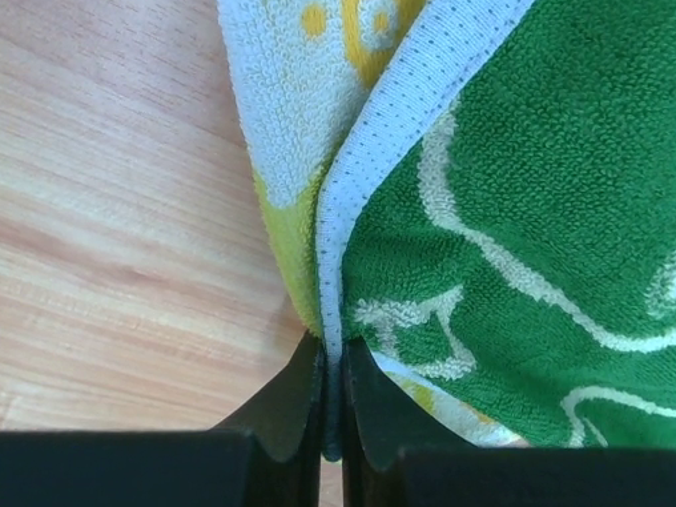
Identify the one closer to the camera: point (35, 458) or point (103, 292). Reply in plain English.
Point (35, 458) is nearer.
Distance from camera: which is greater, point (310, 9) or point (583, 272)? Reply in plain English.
My answer is point (583, 272).
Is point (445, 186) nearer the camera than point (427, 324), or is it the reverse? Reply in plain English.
I'd say point (445, 186).
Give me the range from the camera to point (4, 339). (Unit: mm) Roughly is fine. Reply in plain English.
It's 155mm away.
